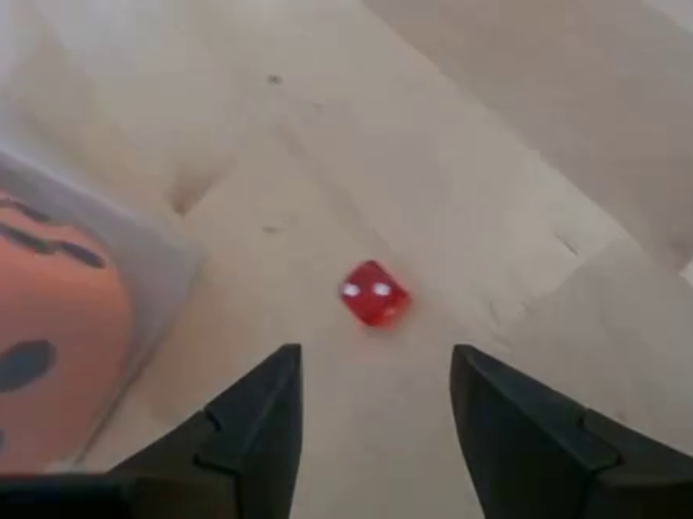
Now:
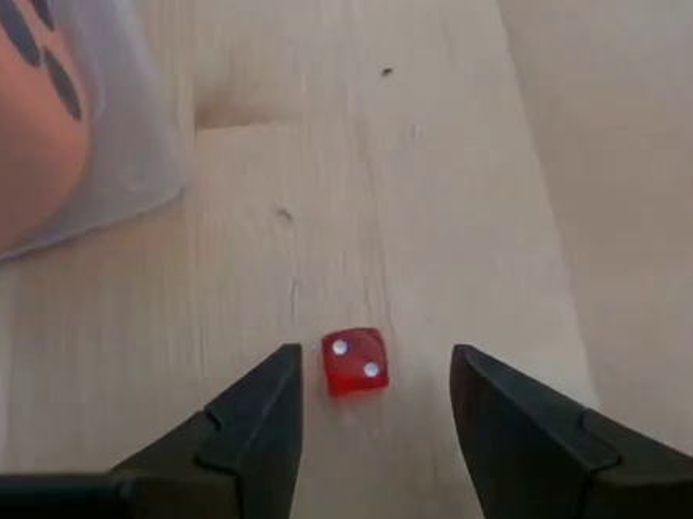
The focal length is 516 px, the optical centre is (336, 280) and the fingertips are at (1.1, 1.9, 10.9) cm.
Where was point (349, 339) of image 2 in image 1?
[357, 279]
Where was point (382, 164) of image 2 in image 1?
[313, 144]
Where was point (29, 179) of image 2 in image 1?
[96, 320]
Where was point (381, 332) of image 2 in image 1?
[378, 261]
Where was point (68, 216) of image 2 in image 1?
[143, 330]
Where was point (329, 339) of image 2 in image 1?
[342, 289]
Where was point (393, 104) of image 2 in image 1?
[294, 97]
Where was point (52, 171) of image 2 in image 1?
[108, 307]
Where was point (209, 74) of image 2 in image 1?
[166, 180]
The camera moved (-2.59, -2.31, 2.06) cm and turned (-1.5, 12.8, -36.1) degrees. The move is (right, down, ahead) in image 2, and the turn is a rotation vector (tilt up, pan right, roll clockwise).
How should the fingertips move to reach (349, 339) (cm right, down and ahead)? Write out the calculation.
Same point in image 1: (357, 279)
Lens distortion: small
Without the rotation = (357, 279) rotated by (1.5, -12.8, 36.1) degrees = (249, 243)
Shift in x = 249 − 349 = -100 px
Pixels from centre = 249 − 336 = -87 px
Depth = (focal length × move right − pixels from centre × move ahead) ÷ shift = (516 × (-2.59) − (-87) × 2.06) ÷ (-100) = (-1336.44 − (-179.22)) ÷ (-100) = -1157.22 ÷ (-100) = 11.6 cm
Right of the camera = (x − centre x) × depth ÷ focal length = (349 − 336) × 11.6 ÷ 516 = 0.3 cm
Down from the camera = (y − centre y) × depth ÷ focal length = (339 − 280) × 11.6 ÷ 516 = 1.3 cm
From the fingertips = (right, down, depth) − fingertips = (0.3, 1.3, 11.6) − (1.1, 1.9, 10.9) = (-0.8, -0.6, 0.7) cm
Between the fingers? maybe
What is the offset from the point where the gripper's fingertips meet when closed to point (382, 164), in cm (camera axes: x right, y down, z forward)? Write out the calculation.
Same point in image 1: (313, 144)
Lens distortion: small
Without the rotation = (313, 144) rotated by (1.5, -12.8, 36.1) degrees = (294, 105)
Shift in x = 294 − 382 = -88 px
Pixels from centre = 294 − 336 = -42 px
Depth = (focal length × move right − pixels from centre × move ahead) ÷ shift = (516 × (-2.59) − (-42) × 2.06) ÷ (-88) = (-1336.44 − (-86.52)) ÷ (-88) = -1249.92 ÷ (-88) = 14.2 cm
Right of the camera = (x − centre x) × depth ÷ focal length = (382 − 336) × 14.2 ÷ 516 = 1.3 cm
Down from the camera = (y − centre y) × depth ÷ focal length = (164 − 280) × 14.2 ÷ 516 = -3.2 cm
From the fingertips = (right, down, depth) − fingertips = (1.3, -3.2, 14.2) − (1.1, 1.9, 10.9) = (0.2, -5.1, 3.3) cm
Between the fingers? no
